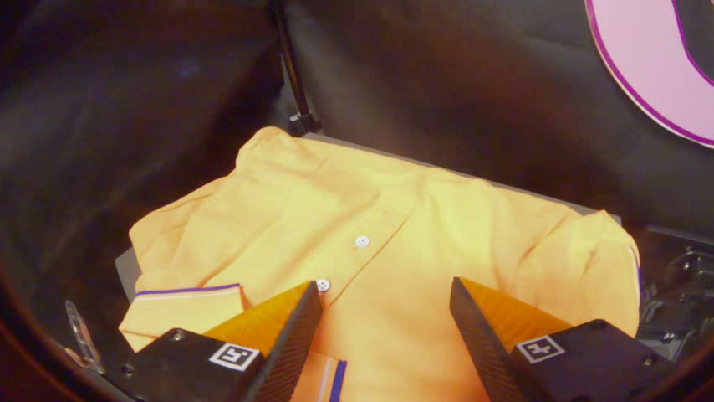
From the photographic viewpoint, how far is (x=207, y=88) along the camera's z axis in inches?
11.86

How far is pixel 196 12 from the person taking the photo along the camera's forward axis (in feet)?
0.703

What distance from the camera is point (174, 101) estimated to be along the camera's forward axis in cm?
28.1

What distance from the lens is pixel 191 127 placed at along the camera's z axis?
1.046 ft

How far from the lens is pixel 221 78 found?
0.305 meters

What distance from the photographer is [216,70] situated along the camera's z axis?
294 mm

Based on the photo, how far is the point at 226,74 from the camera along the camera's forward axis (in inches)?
12.04

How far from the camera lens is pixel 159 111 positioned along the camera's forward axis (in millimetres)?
273

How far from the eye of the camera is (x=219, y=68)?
294 mm
